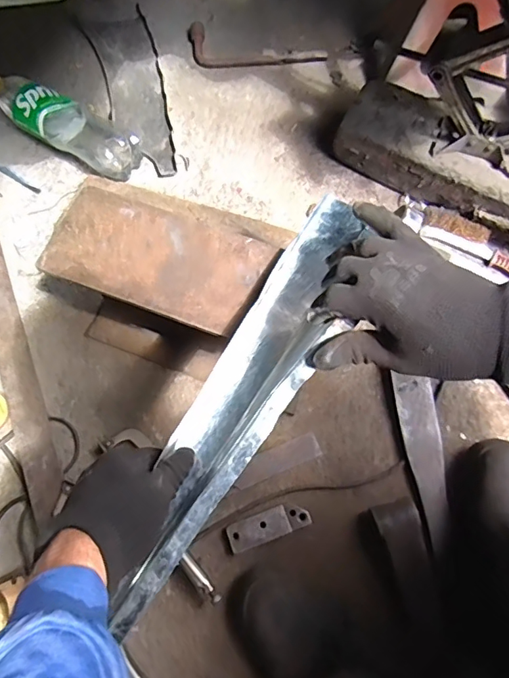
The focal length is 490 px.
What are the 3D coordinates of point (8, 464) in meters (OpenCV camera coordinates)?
(-0.367, 0.188, 0.732)

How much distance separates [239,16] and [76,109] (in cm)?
42.6

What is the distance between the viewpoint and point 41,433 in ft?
2.38

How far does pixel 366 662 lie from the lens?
1.760 ft

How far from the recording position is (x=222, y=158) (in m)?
0.92

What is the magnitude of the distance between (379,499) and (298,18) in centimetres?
99.2

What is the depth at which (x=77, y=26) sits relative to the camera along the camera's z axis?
1034 millimetres

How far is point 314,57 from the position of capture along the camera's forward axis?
3.259 ft

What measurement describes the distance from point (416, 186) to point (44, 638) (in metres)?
0.83

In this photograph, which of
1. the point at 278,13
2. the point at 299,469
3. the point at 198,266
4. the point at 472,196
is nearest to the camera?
the point at 198,266

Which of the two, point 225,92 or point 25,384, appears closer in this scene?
point 25,384

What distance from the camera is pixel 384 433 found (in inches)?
29.28

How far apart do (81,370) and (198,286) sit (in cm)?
33.6

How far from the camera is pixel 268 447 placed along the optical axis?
2.430ft

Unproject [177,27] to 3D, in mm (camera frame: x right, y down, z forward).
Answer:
(-163, -659, 1037)

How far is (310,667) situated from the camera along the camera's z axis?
55.3 cm

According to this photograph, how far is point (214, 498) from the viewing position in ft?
1.41

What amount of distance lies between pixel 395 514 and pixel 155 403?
383 millimetres

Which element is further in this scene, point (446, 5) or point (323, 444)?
point (446, 5)

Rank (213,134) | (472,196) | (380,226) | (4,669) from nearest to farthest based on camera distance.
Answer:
(4,669)
(380,226)
(472,196)
(213,134)

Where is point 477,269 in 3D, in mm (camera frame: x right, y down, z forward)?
(388, -120, 849)

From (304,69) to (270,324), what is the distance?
0.71m
